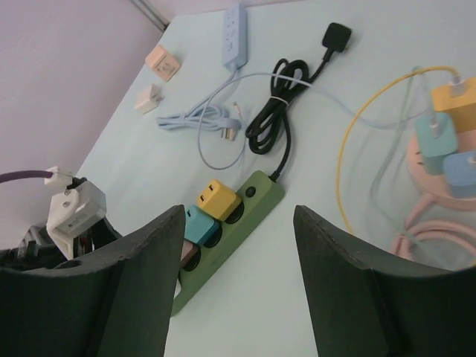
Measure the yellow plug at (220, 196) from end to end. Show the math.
True size ≈ 4.3 cm
Endpoints: (207, 213), (229, 187)
Size in the image = √((229 − 207)² + (213 − 187)²) = 34 px
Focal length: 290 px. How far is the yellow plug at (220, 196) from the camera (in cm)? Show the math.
Depth = focal length × true size ÷ size in the image = 290 × 4.3 ÷ 34 = 36.7 cm
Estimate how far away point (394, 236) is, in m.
0.31
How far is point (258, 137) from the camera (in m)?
0.46
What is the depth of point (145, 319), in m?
0.09
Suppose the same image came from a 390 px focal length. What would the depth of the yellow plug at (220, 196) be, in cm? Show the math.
Depth = focal length × true size ÷ size in the image = 390 × 4.3 ÷ 34 = 49.3 cm
